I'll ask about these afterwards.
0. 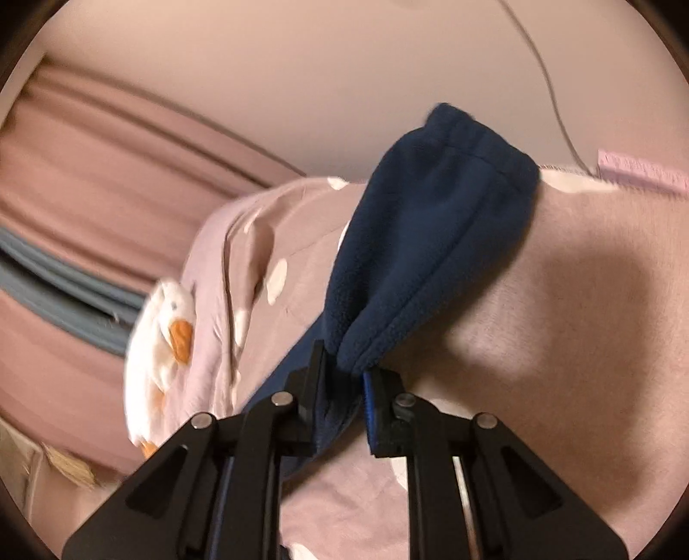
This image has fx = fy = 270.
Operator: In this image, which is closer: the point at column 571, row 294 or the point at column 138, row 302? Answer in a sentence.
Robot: That would be the point at column 571, row 294.
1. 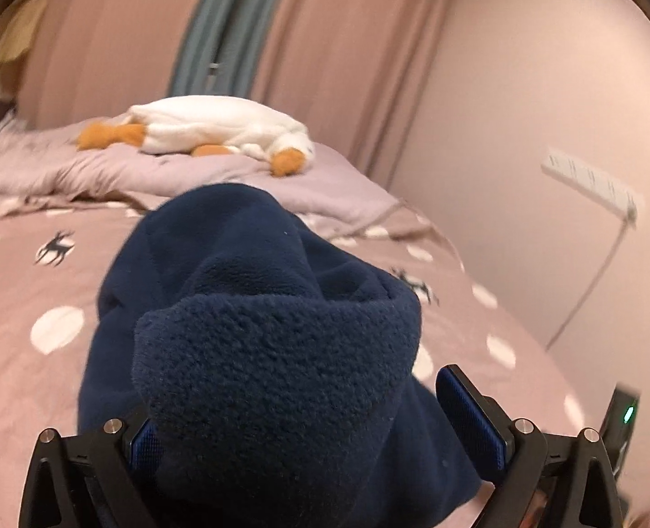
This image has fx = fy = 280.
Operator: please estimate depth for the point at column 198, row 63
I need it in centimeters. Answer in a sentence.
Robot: That's 92.0 centimeters.
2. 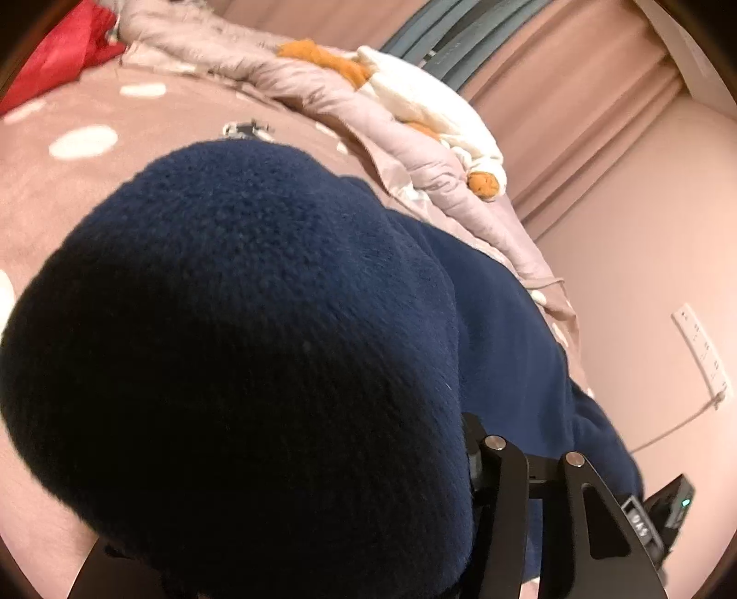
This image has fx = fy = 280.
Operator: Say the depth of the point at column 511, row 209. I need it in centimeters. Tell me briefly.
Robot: About 98.9 centimeters from the camera.
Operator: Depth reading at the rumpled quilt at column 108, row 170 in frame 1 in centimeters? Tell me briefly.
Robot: Roughly 39.6 centimeters from the viewpoint.
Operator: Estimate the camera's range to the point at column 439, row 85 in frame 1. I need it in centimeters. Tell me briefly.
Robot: Maybe 121.4 centimeters.
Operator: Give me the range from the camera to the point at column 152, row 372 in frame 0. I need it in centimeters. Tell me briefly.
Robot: 55.4 centimeters.
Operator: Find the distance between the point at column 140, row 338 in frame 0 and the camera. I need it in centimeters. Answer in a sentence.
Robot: I'd say 60.4 centimeters.
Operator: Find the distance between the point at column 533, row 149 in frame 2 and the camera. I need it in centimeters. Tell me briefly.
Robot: Looks like 98.2 centimeters.
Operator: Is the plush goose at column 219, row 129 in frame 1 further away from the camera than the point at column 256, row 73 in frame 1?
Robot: No.
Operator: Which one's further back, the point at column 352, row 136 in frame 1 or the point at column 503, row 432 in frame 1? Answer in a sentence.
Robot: It would be the point at column 352, row 136 in frame 1.
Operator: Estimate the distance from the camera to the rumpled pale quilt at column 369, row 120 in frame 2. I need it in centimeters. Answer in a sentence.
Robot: That's 35.7 centimeters.
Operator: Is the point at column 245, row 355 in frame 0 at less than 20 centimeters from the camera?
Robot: No.
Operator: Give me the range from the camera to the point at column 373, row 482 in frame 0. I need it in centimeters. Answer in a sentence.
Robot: That's 15.8 centimeters.
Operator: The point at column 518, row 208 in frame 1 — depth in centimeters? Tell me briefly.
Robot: Maybe 84.0 centimeters.
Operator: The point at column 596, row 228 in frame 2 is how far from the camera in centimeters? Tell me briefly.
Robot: About 101.2 centimeters from the camera.
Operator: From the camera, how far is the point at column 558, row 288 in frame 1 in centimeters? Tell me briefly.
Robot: Looks like 67.8 centimeters.
